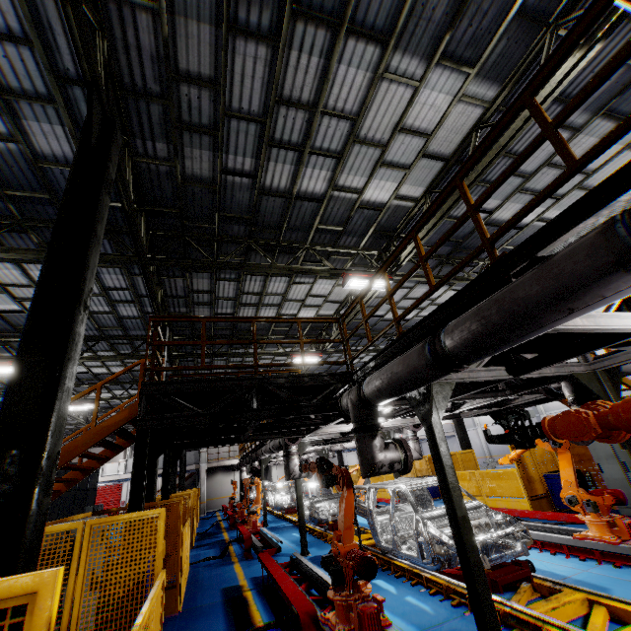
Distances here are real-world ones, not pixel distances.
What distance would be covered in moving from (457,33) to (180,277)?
993 centimetres

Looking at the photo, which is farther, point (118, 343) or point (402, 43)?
point (118, 343)

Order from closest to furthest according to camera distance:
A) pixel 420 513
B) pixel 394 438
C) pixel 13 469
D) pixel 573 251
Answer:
pixel 573 251, pixel 13 469, pixel 394 438, pixel 420 513

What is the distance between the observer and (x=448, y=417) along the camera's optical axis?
38.2ft

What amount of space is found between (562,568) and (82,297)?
9.81 metres

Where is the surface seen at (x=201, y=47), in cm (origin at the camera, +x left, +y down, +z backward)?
(196, -460, -543)

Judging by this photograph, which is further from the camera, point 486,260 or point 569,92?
point 486,260

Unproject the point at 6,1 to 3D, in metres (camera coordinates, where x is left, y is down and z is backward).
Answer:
(4.53, -4.60, -4.62)

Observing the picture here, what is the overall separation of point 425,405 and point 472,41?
21.9ft

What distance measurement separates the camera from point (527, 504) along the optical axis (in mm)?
10828

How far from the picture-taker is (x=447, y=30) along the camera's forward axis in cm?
564

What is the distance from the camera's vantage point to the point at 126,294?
1177 cm

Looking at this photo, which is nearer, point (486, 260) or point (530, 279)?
point (530, 279)

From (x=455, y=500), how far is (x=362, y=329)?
14.3 metres

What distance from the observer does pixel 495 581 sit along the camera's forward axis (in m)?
5.27

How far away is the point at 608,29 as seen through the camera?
495 centimetres

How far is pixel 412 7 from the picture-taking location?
17.4 ft

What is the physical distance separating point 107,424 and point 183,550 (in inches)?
178

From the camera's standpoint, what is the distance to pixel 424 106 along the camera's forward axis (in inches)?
271

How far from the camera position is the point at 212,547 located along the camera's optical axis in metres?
13.5

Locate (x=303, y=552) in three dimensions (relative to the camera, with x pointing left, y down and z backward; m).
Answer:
(0.39, 7.53, -10.02)

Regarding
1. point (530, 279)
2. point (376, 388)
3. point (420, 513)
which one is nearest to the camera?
point (530, 279)

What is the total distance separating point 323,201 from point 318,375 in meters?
5.03
